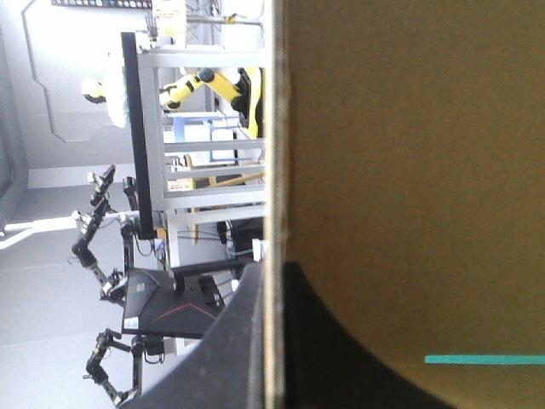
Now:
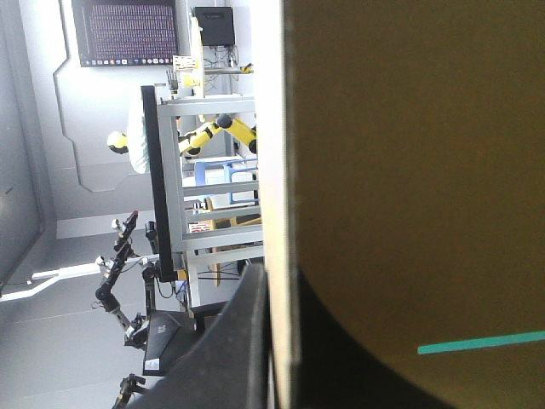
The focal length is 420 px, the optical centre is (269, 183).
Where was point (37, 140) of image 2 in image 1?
[5, 84]
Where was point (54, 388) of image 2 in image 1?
[29, 337]
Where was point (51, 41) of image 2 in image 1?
out of view
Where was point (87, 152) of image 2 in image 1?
[59, 100]
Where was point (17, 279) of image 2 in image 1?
out of view
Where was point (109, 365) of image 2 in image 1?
[85, 316]
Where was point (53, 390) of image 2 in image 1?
[27, 339]
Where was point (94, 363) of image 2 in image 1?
[69, 313]
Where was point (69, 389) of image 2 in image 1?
[44, 338]
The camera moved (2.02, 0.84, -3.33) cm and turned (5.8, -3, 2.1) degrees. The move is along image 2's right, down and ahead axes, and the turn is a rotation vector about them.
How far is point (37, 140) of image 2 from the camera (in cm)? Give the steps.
Same point in image 1: (5, 84)
Lens distortion: small
Corrected for the turn = (5, 84) rotated by (-5.8, 3, -2.1) degrees = (36, 139)
Shift in x = 36 - 37 = -1 px, too small to triangulate
Depth ≈ 429.5 cm
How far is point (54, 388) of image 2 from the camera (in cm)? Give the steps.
Same point in image 1: (29, 337)
Lens distortion: small
Corrected for the turn = (29, 337) rotated by (-5.8, 3, -2.1) degrees = (54, 391)
Shift in y = 391 - 388 = 3 px, too small to triangulate
Depth ≈ 320.1 cm
